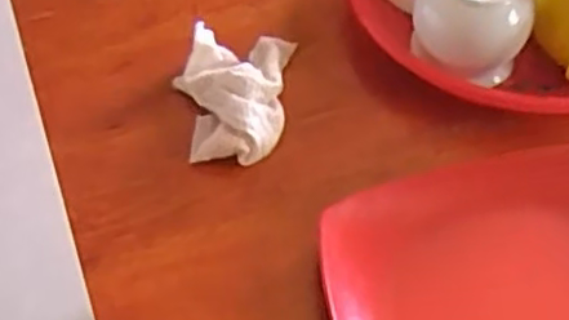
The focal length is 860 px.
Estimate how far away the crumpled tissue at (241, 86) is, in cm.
54.6
